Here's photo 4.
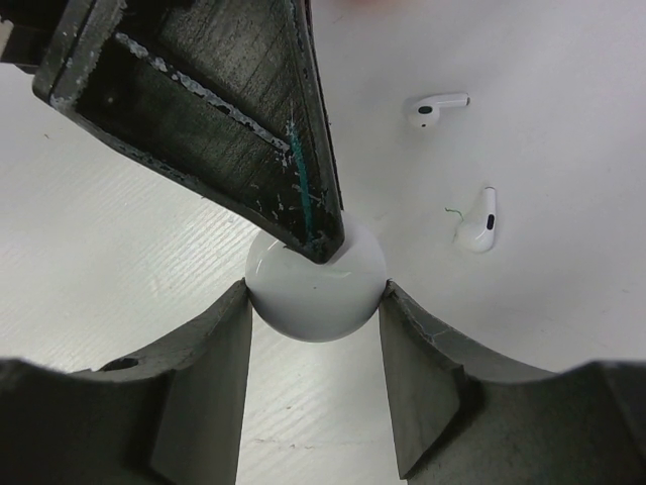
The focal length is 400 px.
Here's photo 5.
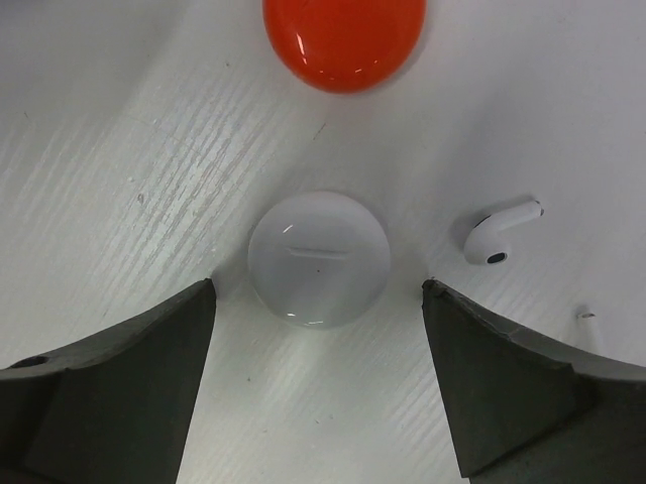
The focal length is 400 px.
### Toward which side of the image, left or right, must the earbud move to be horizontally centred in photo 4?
left

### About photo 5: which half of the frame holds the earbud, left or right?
right

